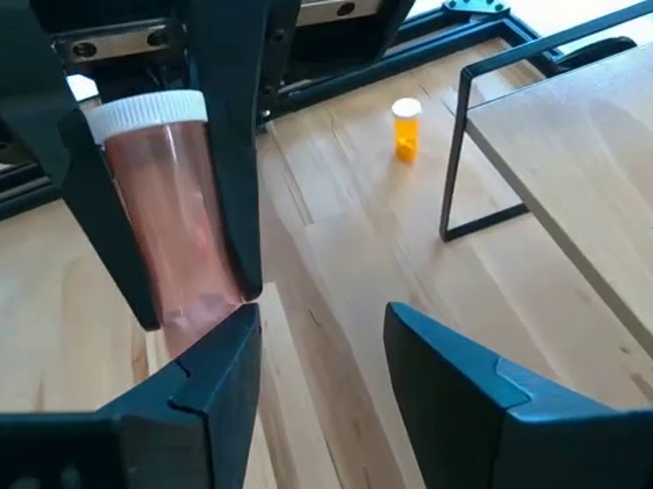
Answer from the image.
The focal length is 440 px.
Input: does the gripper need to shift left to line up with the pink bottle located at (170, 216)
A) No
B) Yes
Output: B
